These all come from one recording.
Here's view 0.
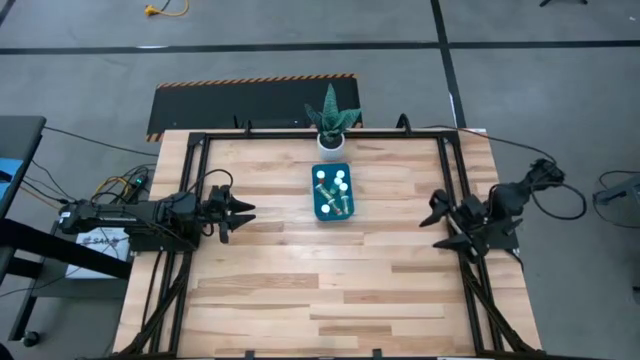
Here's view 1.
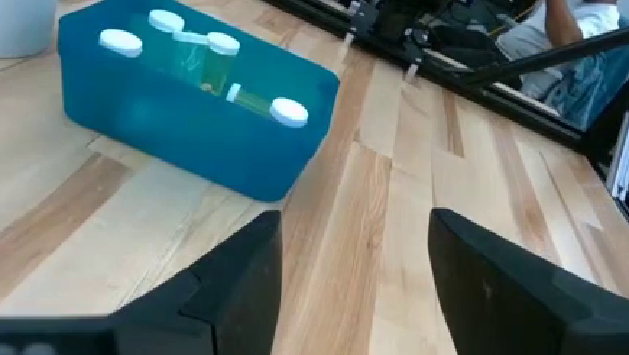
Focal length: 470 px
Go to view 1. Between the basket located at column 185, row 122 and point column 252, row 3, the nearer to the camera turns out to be the basket located at column 185, row 122.
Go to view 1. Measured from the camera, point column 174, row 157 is 332 mm away.
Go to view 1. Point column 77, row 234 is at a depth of 261 mm.
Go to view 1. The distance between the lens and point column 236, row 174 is 331 mm.
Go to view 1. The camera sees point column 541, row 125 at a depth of 726 mm.
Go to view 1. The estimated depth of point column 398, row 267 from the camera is 349 mm.
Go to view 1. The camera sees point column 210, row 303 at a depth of 66 mm.
